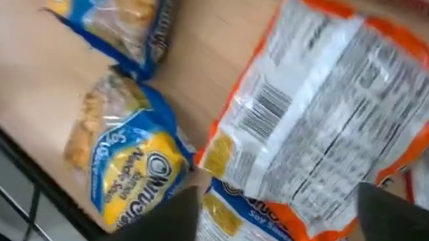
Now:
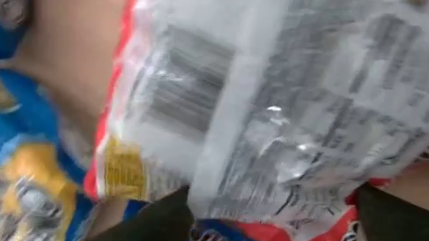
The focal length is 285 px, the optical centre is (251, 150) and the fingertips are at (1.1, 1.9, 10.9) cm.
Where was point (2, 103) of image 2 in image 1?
[146, 106]
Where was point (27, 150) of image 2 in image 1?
[157, 136]
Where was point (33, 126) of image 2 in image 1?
[162, 123]
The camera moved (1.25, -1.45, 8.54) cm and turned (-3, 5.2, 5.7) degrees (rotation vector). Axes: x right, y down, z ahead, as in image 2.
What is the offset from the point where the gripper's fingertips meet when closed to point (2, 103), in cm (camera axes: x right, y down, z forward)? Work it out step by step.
In image 1: (146, 106)
Lens distortion: small
Without the rotation = (146, 106) rotated by (3, -5.2, -5.7) degrees = (110, 101)
Shift in x = 110 - 2 = 108 px
Pixels from centre = 110 - 251 = -141 px
Depth = (focal length * move right - pixels from centre * move ahead) / shift = (285 * 1.25 - (-141) * 8.54) / 108 = (356.25 - (-1204.14)) / 108 = 1560.39 / 108 = 14.4 cm
Right of the camera: about -12.8 cm
Down from the camera: about -2.4 cm
Offset = (right, down, depth) - fingertips = (-12.8, -2.4, 14.4) - (1.1, 1.9, 10.9) = (-13.9, -4.3, 3.5) cm
Between the fingers? no
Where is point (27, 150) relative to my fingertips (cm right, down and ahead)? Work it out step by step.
In image 1: (157, 136)
Lens distortion: small
Without the rotation = (157, 136) rotated by (3, -5.2, -5.7) degrees = (125, 131)
Shift in x = 125 - 27 = 98 px
Pixels from centre = 125 - 251 = -126 px
Depth = (focal length * move right - pixels from centre * move ahead) / shift = (285 * 1.25 - (-126) * 8.54) / 98 = (356.25 - (-1076.04)) / 98 = 1432.29 / 98 = 14.6 cm
Right of the camera = (x - centre x) * depth / focal length = (27 - 251) * 14.6 / 285 = -11.5 cm
Down from the camera = (y - centre y) * depth / focal length = (150 - 150) * 14.6 / 285 = 0.0 cm
Offset = (right, down, depth) - fingertips = (-11.5, 0.0, 14.6) - (1.1, 1.9, 10.9) = (-12.6, -1.9, 3.7) cm
Between the fingers? no
